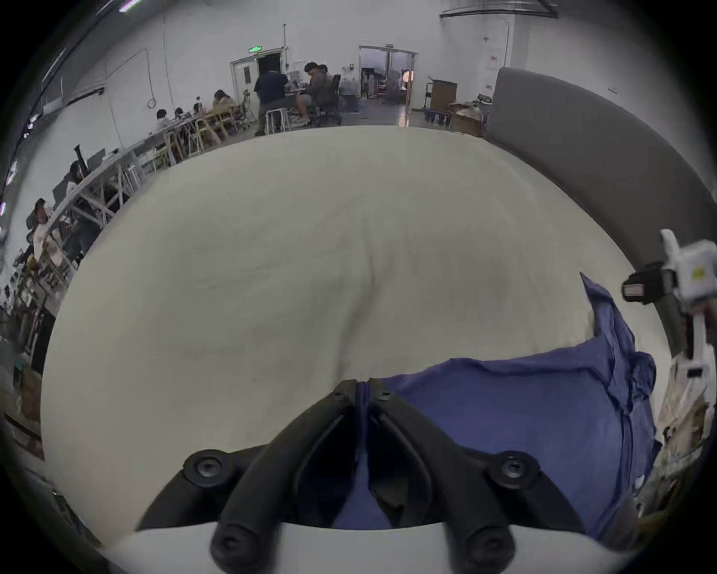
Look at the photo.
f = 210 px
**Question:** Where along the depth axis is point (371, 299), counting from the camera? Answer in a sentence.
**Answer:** From the lens, point (371, 299) is about 0.241 metres away.

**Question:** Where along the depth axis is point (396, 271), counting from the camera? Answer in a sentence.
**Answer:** From the lens, point (396, 271) is about 0.267 metres away.

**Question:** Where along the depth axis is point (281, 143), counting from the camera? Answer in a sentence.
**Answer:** From the lens, point (281, 143) is about 0.680 metres away.

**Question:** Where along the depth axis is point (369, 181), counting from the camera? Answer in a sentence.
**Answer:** From the lens, point (369, 181) is about 0.424 metres away.

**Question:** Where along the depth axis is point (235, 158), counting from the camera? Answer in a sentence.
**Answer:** From the lens, point (235, 158) is about 0.615 metres away.

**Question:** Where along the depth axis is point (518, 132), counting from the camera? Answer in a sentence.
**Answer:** From the lens, point (518, 132) is about 0.682 metres away.

